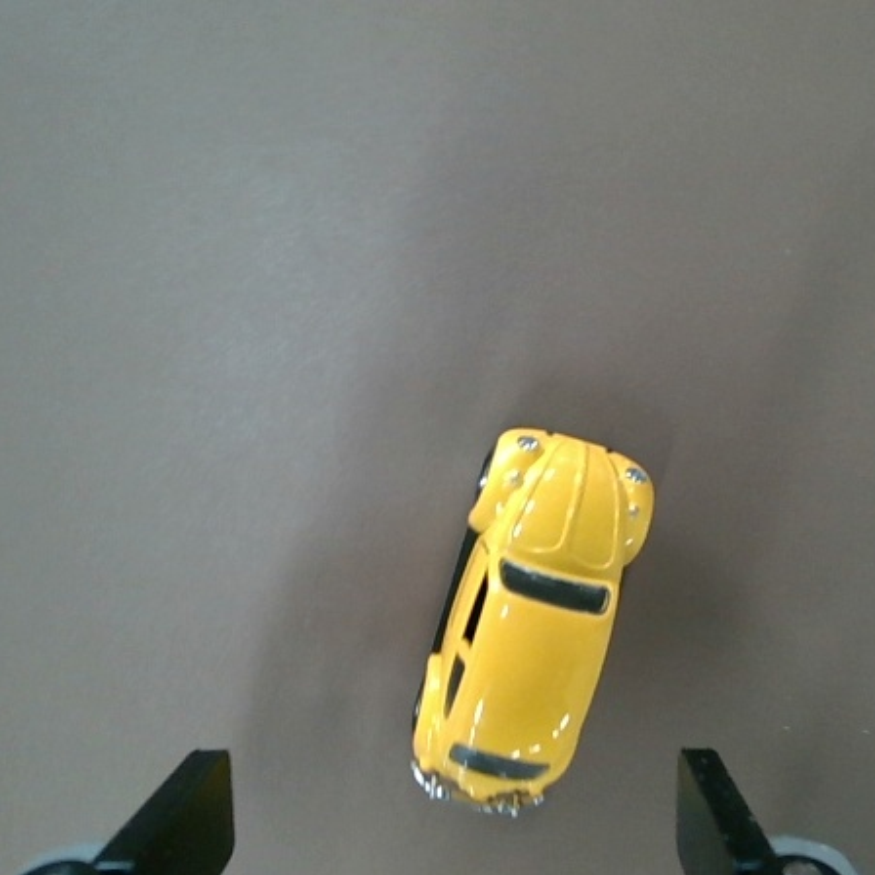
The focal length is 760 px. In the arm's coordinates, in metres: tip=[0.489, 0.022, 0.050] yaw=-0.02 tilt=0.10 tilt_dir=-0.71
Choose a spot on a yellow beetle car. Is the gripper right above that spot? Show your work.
Yellow beetle car: at (532, 622)
Going straight down, the gripper lands at: (454, 698)
Gap right in the image ≈ 0.021 m
Gap up in the image ≈ 0.020 m
Image right, in the arm's axes = (cos(yaw), sin(yaw)) = (cos(-0.02), sin(-0.02)) = (1.000, -0.020)
Image up, in the arm's axes = (-sin(yaw), cos(yaw)) = (0.020, 1.000)
Move = gap right × image right + gap up × image up = 0.021 × (1.000, -0.020) + 0.020 × (0.020, 1.000) = (0.021, 0.020) m
New position = tip + move = (0.489, 0.022) + (0.021, 0.020) = (0.510, 0.042) m
Distance to move = √(0.021² + 0.020²) = 0.029 m
Lined up (within 0.02 m)? 0.029 ≥ 0.02, so no
